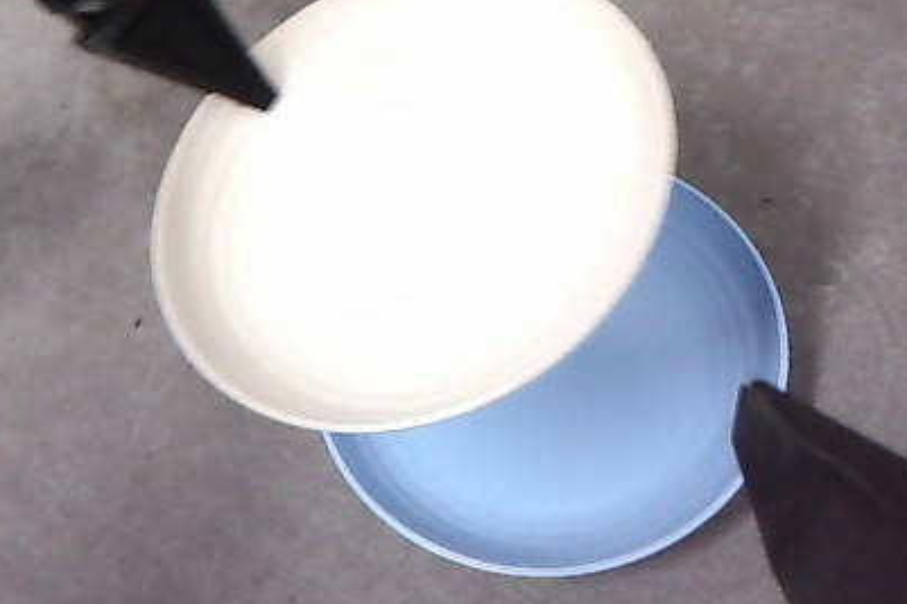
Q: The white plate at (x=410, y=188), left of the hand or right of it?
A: Right, judging by the image.
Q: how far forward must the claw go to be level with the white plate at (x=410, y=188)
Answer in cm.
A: Close to 25.7 cm.
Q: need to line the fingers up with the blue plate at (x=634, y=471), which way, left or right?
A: I'd say right.
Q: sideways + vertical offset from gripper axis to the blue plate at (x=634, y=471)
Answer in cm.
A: In gripper coordinates, pointing the fingers straight at the blue plate at (x=634, y=471) calls for a shift of 11.0 cm to the right and 18.9 cm down.
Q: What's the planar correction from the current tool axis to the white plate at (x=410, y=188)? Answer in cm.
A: Shift 1.9 cm to the right and 7.6 cm down.
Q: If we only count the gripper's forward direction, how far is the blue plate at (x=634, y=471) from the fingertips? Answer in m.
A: 0.235 m in the pointing direction.
